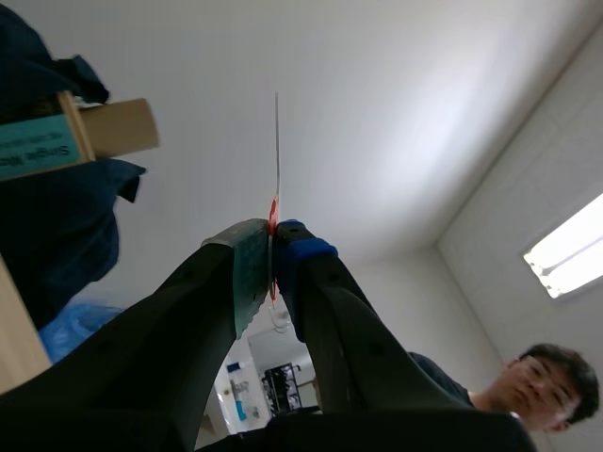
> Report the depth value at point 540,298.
That's 1.86 m.
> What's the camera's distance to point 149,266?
Approximately 1.74 m.
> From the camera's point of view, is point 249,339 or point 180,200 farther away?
Point 249,339 is the more distant one.
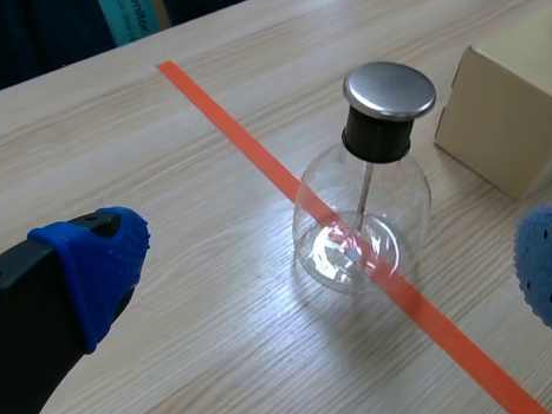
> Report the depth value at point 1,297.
That's 0.07 m.
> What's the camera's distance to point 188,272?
Approximately 0.35 m.
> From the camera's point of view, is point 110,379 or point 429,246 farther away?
Point 429,246 is the more distant one.
